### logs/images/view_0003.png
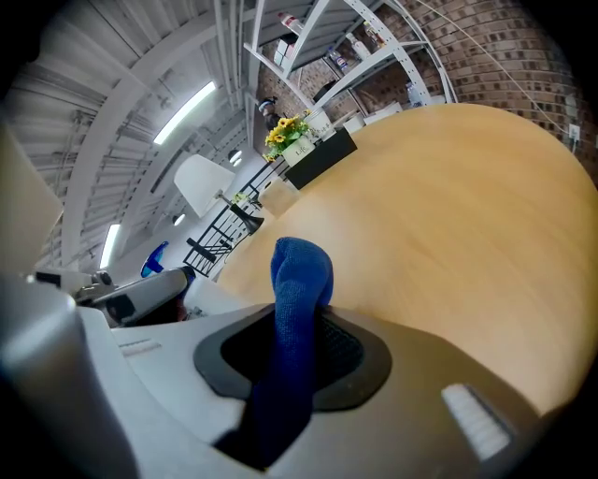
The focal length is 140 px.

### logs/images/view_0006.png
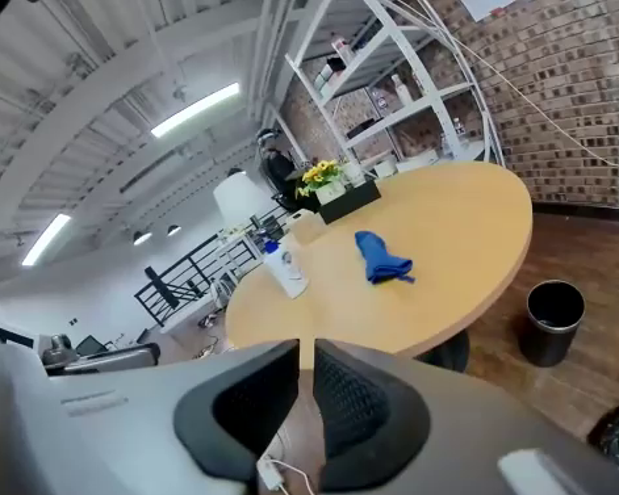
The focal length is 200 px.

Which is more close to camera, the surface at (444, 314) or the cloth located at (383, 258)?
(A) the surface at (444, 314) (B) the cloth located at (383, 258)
A
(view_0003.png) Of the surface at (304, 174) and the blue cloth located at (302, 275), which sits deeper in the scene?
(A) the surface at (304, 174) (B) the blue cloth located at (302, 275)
A
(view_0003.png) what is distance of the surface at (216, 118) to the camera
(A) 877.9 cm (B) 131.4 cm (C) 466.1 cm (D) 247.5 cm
D
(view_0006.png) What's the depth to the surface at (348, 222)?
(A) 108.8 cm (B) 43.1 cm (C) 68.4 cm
C
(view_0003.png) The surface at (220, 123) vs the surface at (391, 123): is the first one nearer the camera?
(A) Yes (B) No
B
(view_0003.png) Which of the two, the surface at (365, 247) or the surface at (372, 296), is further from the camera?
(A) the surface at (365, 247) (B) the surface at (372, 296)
A
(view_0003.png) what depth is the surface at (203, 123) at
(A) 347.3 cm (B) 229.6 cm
B
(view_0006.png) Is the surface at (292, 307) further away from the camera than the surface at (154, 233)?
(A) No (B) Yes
A
